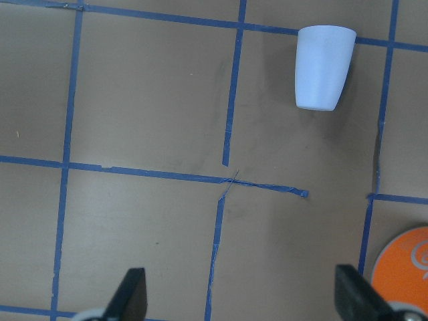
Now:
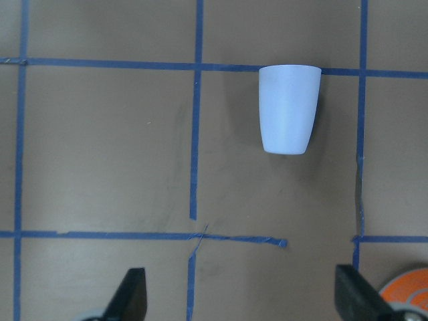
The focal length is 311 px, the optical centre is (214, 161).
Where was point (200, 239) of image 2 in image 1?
[230, 184]
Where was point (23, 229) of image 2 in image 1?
[70, 161]
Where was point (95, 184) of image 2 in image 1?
[140, 125]
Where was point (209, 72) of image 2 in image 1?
[251, 32]
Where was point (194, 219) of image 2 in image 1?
[226, 165]
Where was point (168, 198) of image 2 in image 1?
[204, 144]
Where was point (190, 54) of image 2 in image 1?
[234, 13]
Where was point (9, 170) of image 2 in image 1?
[62, 106]
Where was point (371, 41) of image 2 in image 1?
[401, 16]
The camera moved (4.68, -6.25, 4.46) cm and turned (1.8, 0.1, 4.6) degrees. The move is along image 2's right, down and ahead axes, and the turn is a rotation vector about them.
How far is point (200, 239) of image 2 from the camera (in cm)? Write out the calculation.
Same point in image 1: (230, 184)
Lens distortion: small
Without the rotation = (230, 184) rotated by (-1.8, -0.1, -4.6) degrees = (232, 192)
Disparity in y = 192 - 239 = -47 px
Pixels from centre = 192 - 161 = 31 px
Depth = (focal length * move down - pixels from centre * move ahead) / disparity = (311 * (-6.25) - 31 * 4.46) / (-47) = (-1943.75 - 138.26) / (-47) = -2082.01 / (-47) = 44.3 cm
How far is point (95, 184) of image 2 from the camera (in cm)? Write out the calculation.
Same point in image 1: (140, 125)
Lens distortion: small
Without the rotation = (140, 125) rotated by (-1.8, -0.1, -4.6) degrees = (137, 141)
Disparity in y = 141 - 184 = -43 px
Pixels from centre = 141 - 161 = -20 px
Depth = (focal length * move down - pixels from centre * move ahead) / disparity = (311 * (-6.25) - (-20) * 4.46) / (-43) = (-1943.75 - (-89.2)) / (-43) = -1854.55 / (-43) = 43.1 cm
